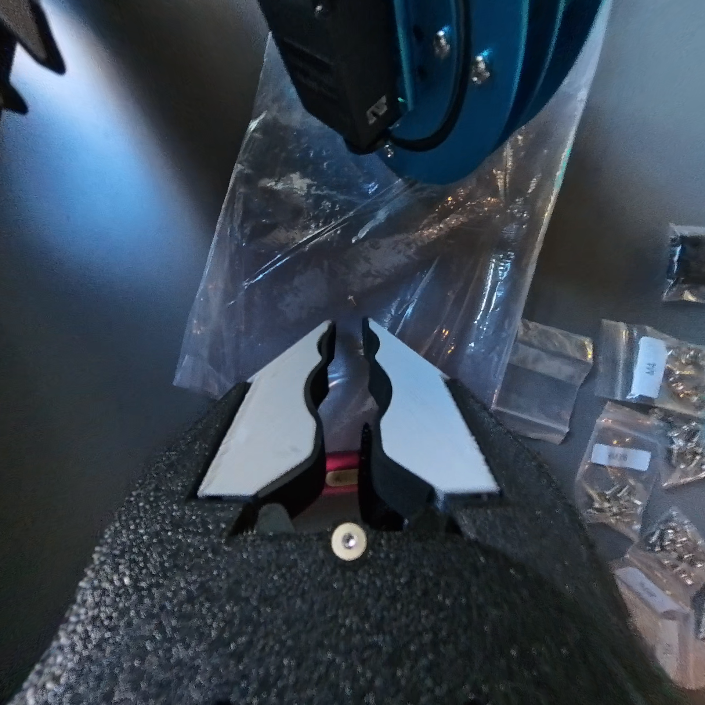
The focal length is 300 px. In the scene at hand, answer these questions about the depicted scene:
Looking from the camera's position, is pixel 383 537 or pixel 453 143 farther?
pixel 453 143

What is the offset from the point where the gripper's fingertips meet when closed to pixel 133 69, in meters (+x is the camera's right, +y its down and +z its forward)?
(-0.119, -0.140, 0.010)

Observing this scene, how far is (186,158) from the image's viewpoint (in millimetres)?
161

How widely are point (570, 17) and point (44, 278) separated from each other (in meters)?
0.250

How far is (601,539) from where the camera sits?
0.154m

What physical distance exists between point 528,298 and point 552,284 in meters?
0.014

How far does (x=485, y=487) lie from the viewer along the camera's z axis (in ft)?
0.211

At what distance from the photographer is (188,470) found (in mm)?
68

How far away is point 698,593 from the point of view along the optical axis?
0.495 feet

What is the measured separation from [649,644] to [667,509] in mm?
71

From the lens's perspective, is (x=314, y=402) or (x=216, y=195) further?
(x=216, y=195)

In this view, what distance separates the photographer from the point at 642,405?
15.2 centimetres

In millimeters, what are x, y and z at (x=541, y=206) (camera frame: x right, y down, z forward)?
(98, -75, 153)

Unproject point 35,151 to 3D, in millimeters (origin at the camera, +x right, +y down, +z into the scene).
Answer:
(-177, -112, 165)

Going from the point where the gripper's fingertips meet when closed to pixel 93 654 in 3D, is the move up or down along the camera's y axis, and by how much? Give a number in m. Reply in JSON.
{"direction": "down", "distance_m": 0.056}

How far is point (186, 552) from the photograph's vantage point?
0.175ft

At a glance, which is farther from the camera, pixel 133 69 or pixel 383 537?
pixel 133 69

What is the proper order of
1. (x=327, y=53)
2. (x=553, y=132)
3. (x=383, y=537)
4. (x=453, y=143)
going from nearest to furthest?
(x=383, y=537)
(x=327, y=53)
(x=453, y=143)
(x=553, y=132)

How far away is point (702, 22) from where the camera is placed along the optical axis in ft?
0.489

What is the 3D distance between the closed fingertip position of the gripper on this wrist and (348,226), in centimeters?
5.3

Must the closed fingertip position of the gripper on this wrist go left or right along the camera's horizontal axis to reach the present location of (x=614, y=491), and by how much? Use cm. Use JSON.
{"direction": "right", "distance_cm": 13.6}

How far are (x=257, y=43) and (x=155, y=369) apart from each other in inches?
7.29

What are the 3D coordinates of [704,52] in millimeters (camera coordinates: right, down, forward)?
(177, -151, 149)

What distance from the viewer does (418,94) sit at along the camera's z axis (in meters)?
0.104

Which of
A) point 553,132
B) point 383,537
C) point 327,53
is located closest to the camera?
point 383,537

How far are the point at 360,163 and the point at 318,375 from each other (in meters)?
0.123
